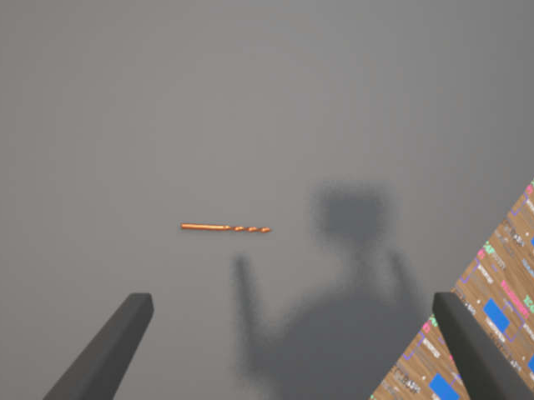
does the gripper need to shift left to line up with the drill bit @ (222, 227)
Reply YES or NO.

YES

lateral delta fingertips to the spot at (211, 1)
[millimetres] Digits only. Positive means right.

-48

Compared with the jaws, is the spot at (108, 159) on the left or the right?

left

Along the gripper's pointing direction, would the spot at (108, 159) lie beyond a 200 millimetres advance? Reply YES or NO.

NO

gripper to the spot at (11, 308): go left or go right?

left

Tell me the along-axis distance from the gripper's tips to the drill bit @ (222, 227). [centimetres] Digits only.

10.4

